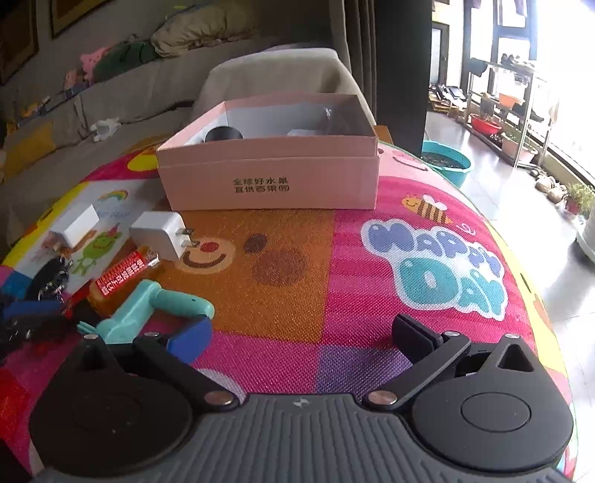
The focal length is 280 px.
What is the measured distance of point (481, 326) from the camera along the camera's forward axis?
15.3cm

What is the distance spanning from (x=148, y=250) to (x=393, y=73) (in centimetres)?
94.0

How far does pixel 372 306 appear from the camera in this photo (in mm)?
165

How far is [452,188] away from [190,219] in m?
0.298

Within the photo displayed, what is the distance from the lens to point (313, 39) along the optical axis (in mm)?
843

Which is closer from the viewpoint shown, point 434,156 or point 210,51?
point 210,51

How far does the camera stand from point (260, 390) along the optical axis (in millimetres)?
128

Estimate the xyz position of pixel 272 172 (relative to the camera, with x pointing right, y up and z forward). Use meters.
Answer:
(-0.023, 0.065, 0.224)

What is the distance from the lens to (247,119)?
0.368 m

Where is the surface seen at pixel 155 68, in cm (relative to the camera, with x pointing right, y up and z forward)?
(-63.6, 79.8, 89.5)

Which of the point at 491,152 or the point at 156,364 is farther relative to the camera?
the point at 491,152

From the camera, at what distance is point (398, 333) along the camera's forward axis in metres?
0.127

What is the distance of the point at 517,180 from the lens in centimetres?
145.5

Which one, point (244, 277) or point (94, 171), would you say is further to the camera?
point (94, 171)

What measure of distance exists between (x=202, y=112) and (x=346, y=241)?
44.5 cm

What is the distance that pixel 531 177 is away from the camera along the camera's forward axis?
1.501m

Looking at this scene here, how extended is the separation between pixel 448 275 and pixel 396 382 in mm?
145
